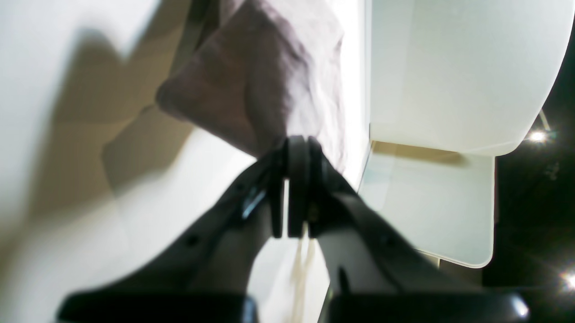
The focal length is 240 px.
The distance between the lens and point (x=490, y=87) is 63.6 cm.
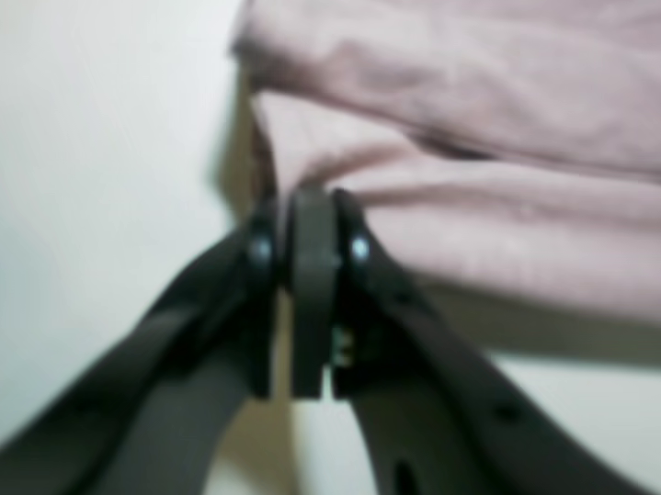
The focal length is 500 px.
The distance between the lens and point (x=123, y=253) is 13.9 cm.
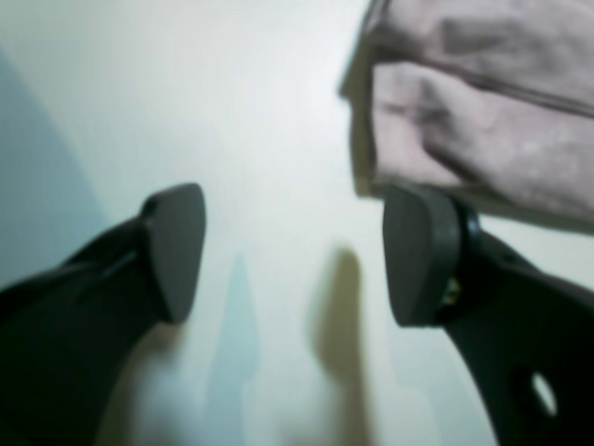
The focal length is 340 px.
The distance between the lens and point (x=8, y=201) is 14.2 cm.
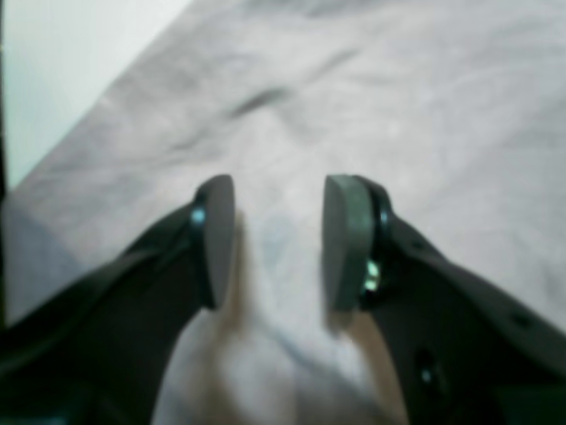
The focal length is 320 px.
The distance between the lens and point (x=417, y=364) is 7.9 cm.
